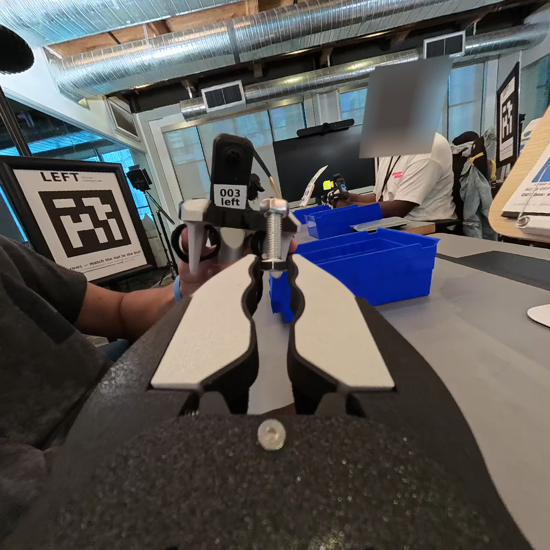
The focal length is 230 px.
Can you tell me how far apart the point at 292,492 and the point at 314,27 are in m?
3.87

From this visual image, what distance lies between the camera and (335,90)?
4340 mm

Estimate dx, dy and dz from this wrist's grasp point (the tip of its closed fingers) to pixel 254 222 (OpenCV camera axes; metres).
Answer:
(-0.019, -0.040, 0.074)

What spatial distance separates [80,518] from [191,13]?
14.481 feet

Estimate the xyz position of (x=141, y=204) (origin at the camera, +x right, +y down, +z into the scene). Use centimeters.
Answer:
(-280.6, -148.3, 484.5)

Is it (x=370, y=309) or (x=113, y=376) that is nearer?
(x=113, y=376)

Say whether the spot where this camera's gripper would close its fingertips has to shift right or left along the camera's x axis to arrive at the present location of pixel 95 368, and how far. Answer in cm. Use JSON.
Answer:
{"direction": "left", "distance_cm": 24.2}

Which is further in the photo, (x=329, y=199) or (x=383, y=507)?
(x=329, y=199)

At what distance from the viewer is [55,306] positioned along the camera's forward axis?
0.35 meters

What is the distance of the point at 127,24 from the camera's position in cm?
219.0

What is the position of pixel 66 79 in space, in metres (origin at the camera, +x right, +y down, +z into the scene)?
(-2.424, -2.271, 2.677)

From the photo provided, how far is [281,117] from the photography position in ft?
15.39

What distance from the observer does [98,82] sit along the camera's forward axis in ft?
9.08

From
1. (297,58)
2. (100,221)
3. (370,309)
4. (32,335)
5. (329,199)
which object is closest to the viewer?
(370,309)

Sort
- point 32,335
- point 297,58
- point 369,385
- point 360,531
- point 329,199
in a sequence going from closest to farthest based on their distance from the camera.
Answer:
point 360,531 < point 369,385 < point 32,335 < point 329,199 < point 297,58

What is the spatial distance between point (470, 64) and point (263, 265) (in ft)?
22.88

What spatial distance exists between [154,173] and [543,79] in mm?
7400

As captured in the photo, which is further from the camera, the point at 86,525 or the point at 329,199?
the point at 329,199

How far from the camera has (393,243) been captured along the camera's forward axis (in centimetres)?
51.3

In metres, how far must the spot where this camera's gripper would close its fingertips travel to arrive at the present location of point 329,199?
1.29

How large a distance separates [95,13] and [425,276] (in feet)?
11.06

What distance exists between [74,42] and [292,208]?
3532 mm

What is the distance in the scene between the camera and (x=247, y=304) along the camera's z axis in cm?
9.4

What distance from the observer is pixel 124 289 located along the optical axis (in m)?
3.78

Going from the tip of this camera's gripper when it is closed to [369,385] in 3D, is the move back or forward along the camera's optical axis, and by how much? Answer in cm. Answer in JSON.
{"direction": "back", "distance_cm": 8.1}

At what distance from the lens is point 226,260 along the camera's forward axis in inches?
9.57

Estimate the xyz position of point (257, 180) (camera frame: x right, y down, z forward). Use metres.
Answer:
(-0.149, -0.824, 2.016)
